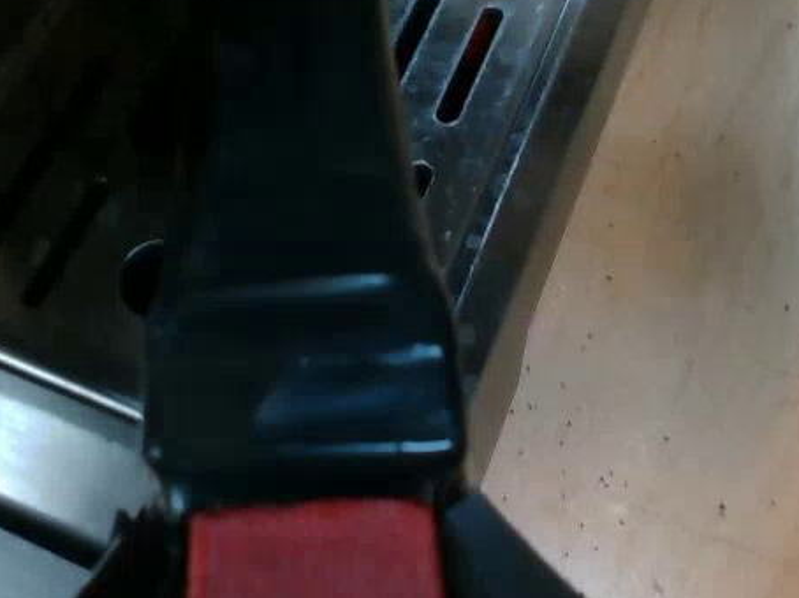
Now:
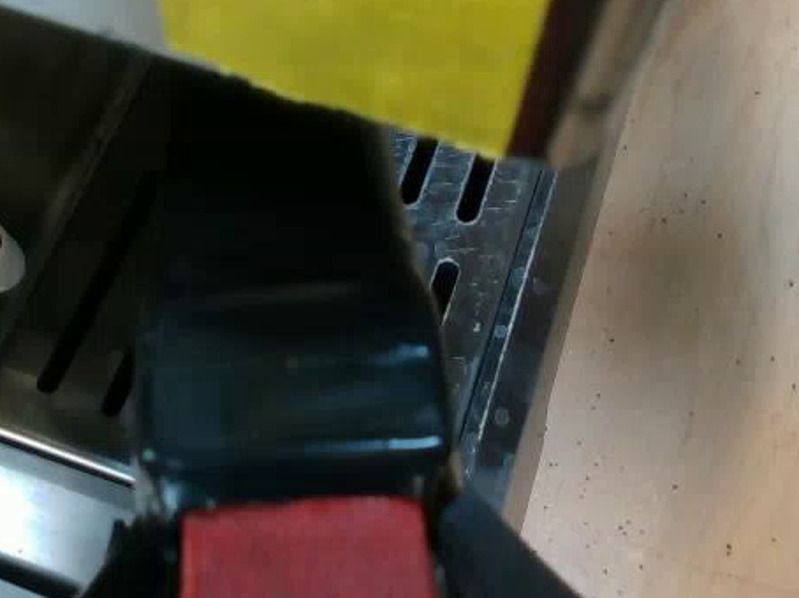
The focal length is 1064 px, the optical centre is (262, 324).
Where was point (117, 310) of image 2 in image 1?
[51, 197]
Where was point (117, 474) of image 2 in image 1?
[36, 372]
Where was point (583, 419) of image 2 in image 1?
[570, 360]
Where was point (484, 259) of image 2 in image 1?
[464, 165]
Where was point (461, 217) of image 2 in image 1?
[443, 119]
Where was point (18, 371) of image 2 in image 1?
out of view
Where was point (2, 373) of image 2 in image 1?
out of view
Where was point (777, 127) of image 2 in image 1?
out of view
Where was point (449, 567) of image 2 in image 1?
on the gripper
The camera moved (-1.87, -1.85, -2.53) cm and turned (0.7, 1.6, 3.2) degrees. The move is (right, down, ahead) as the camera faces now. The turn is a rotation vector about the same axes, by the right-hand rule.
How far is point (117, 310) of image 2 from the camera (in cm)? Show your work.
Same point in image 1: (51, 197)
Lens distortion: small
Without the rotation = (51, 197) rotated by (-0.7, -1.6, -3.2) degrees = (14, 222)
Shift in x = 14 − 117 = -103 px
Pixels from centre = 14 − 262 = -248 px
Depth = (focal length × move right − pixels from centre × move ahead) / shift = (1064 × (-1.87) − (-248) × (-2.53)) / (-103) = (-1989.68 − 627.44) / (-103) = -2617.12 / (-103) = 25.4 cm
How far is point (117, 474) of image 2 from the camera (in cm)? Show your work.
Same point in image 1: (36, 372)
Lens distortion: small
Without the rotation = (36, 372) rotated by (-0.7, -1.6, -3.2) degrees = (8, 399)
Shift in x = 8 − 117 = -109 px
Pixels from centre = 8 − 262 = -254 px
Depth = (focal length × move right − pixels from centre × move ahead) / shift = (1064 × (-1.87) − (-254) × (-2.53)) / (-109) = (-1989.68 − 642.62) / (-109) = -2632.3 / (-109) = 24.1 cm
